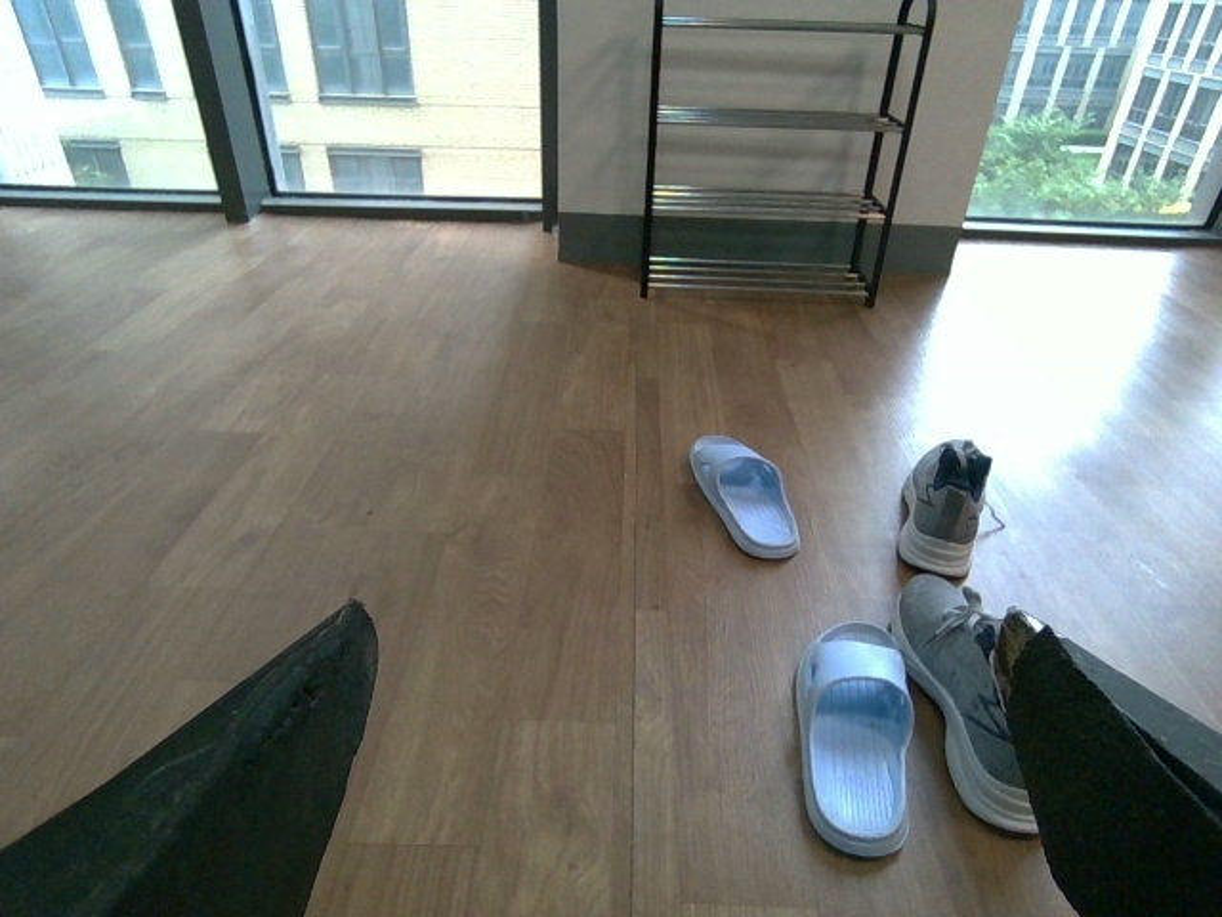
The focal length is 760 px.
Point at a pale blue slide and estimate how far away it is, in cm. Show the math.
Location: (850, 686)
Opposite edges: (803, 745), (912, 735)
Span in the image = sqrt((912 - 803)**2 + (745 - 735)**2) = 109 px
Physical span ~ 9.6 cm
Depth = focal length * physical span / span in the image = 760 * 9.6 / 109 = 66.9 cm
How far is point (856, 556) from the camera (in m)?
0.90
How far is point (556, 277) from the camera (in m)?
1.71
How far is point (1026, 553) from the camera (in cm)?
91.8
